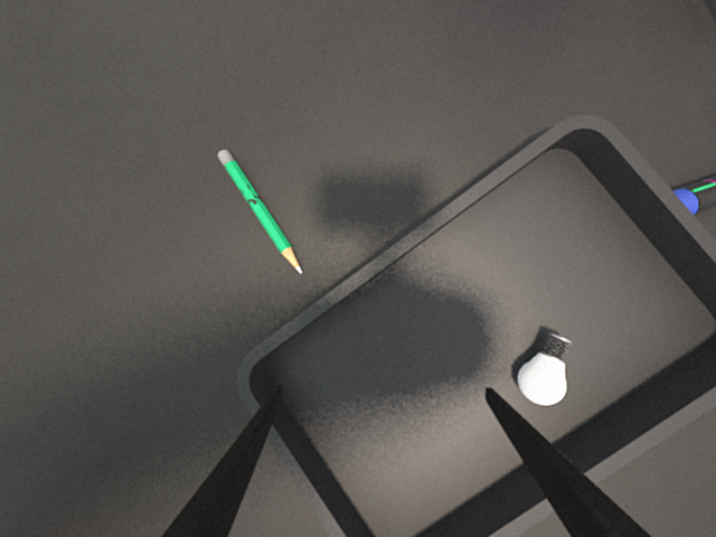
| distance from camera to point (417, 367) (cm) | 18.9 |
| distance from camera to the pencil seen at (257, 207) (cm) | 19.9 |
| distance from camera to the tray seen at (472, 326) (cm) | 18.6 |
| distance from camera to point (574, 270) (cm) | 18.2 |
